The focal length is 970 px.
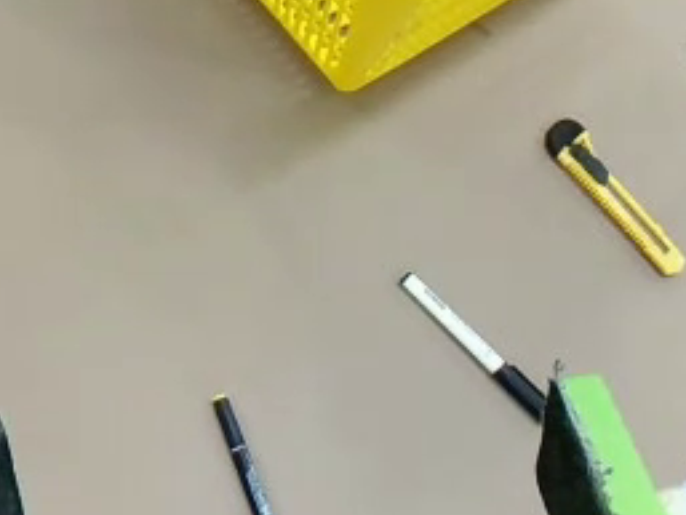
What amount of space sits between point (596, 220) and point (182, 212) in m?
0.306

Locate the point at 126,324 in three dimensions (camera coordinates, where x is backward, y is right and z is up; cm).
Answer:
(-58.9, -13.3, -4.3)

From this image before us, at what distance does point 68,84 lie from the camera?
641 mm

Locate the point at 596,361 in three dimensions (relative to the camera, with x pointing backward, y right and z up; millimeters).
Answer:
(-664, 178, -75)

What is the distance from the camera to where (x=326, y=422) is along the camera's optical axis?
0.599m

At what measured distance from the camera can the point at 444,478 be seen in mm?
605

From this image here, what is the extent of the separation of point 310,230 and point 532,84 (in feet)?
0.748

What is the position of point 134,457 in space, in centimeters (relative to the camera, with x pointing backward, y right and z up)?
(-55.9, -12.1, -12.1)

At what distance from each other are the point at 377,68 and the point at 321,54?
0.040 meters

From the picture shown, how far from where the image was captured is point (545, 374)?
25.59 inches

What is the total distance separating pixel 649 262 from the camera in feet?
2.318

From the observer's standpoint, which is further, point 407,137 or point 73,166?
point 407,137

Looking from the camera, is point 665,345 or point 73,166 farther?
point 665,345

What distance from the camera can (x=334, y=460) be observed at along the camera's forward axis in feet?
1.940

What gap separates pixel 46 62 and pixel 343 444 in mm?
329

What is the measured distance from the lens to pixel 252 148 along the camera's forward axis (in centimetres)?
65.8

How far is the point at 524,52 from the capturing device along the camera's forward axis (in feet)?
2.470

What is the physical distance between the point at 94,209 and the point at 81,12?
0.159 meters

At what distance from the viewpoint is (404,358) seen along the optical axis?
2.063ft

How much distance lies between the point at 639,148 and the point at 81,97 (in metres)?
0.431
